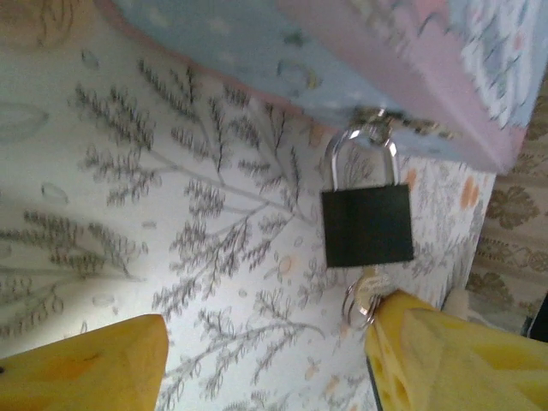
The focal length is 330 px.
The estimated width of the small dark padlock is 1.2in.
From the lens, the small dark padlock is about 4.5in away.
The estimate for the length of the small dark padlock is 1.9in.
